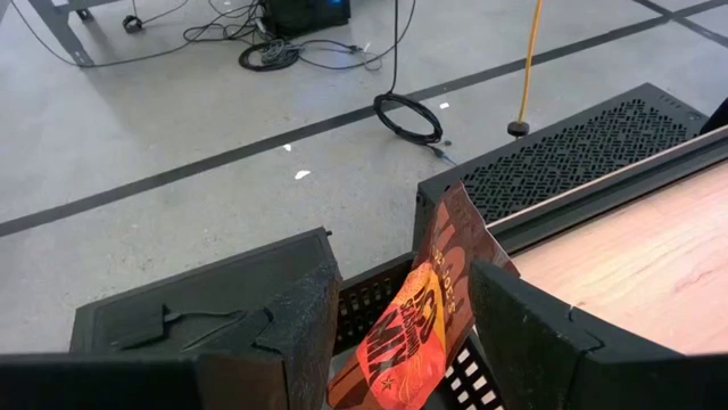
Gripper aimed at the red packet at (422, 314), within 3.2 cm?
Nope
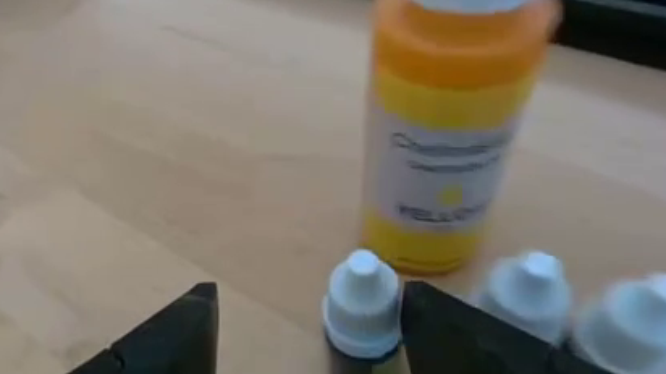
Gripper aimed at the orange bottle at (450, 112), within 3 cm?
Nope
